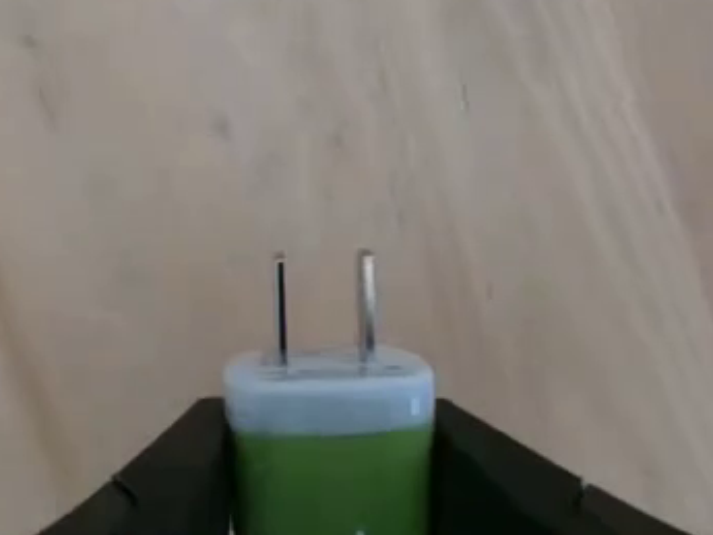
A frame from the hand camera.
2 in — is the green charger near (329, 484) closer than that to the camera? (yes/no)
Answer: no
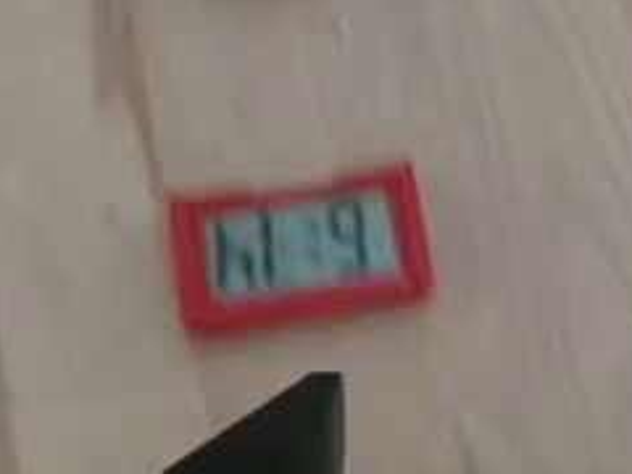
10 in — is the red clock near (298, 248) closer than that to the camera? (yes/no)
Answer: yes
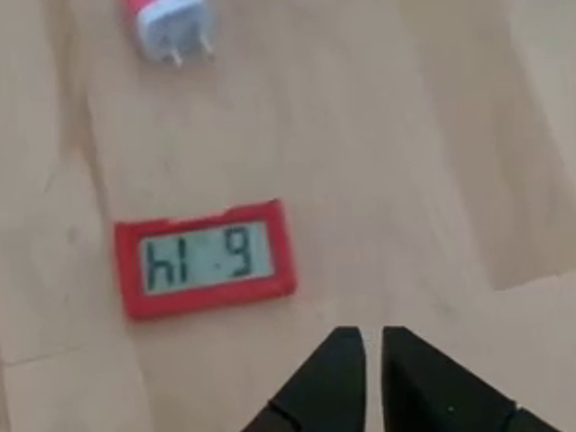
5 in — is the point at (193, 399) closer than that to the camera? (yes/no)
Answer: no
